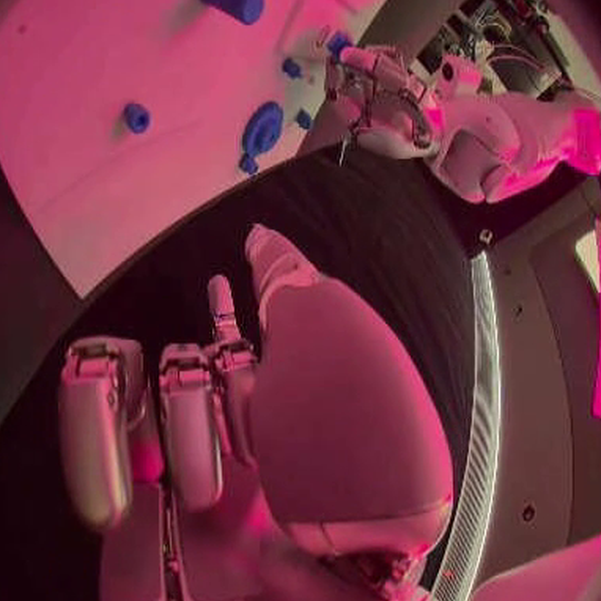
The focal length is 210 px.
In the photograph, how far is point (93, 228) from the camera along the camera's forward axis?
115 millimetres

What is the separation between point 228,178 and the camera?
0.866ft

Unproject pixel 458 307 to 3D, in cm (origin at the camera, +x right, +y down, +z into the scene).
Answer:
(127.1, 1.9, 145.7)

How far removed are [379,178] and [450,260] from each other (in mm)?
893

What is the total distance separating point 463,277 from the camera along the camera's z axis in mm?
1696

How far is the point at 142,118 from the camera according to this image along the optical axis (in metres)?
0.085

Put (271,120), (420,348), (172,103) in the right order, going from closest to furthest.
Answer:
(172,103)
(271,120)
(420,348)

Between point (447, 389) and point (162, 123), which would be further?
point (447, 389)

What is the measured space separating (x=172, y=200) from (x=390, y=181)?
163.4cm

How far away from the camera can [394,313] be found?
103.4cm

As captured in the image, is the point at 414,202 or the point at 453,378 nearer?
the point at 453,378

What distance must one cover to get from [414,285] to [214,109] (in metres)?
1.295

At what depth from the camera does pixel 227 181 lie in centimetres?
26.5

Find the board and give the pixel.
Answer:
(96, 121)

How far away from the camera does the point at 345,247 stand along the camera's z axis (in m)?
0.970

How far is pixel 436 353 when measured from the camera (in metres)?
1.144

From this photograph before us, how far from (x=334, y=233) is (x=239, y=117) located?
80.0cm

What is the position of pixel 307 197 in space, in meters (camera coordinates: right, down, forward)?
(0.036, -0.375, 0.932)
